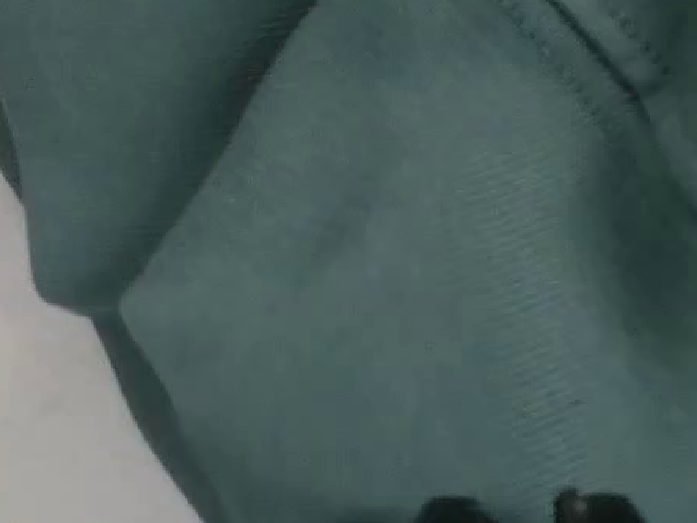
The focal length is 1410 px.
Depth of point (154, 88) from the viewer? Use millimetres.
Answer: 174
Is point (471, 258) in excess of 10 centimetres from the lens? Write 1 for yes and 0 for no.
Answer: 1
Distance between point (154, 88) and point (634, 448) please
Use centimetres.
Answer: 7.2
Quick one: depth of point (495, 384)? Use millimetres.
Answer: 158
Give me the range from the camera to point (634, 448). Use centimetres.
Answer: 15.7
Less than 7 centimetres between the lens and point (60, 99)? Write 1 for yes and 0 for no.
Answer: 0
